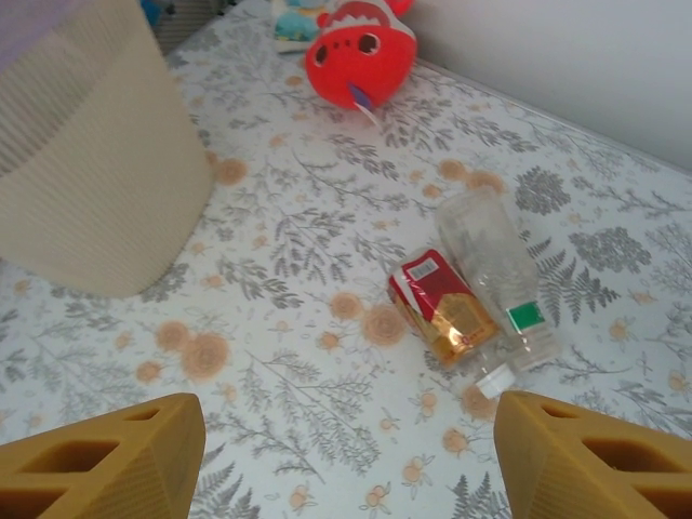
Prompt: Would the red-labelled bottle remain out ahead of the end effector after it moves 470 mm forward?
A) No
B) Yes
Response: A)

Prompt: how much do we shift the wrist sideways to center the fingers on the red-labelled bottle
A) left: 78 mm
B) right: 78 mm
Response: B)

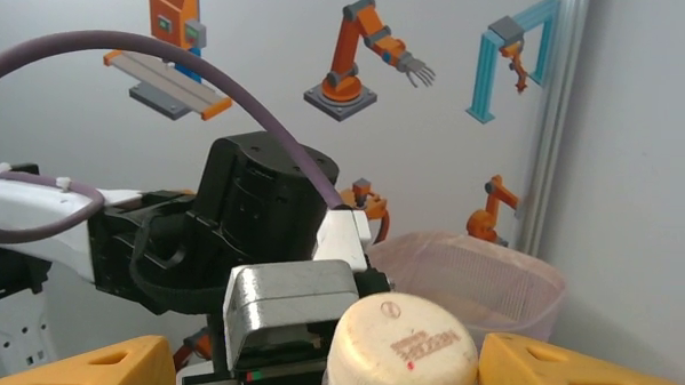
Prompt: how much do we shift the wrist sideways to center the fingers on the cream cap seen at (405, 358)
Response: Right: 16 mm.

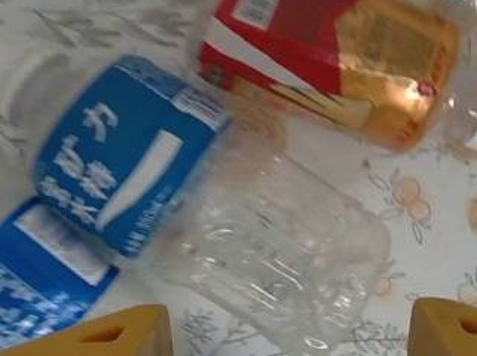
Prompt: how much do we shift the wrist sideways to center the fingers on the red-labelled bottle seen at (323, 46)
Response: Right: 12 mm.

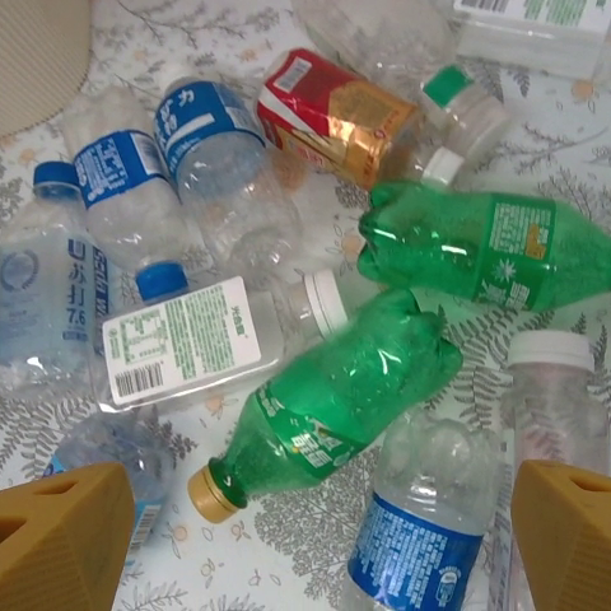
Prompt: how much do we shift the wrist sideways to center the fingers on the squashed green bottle
Response: Right: 8 mm.

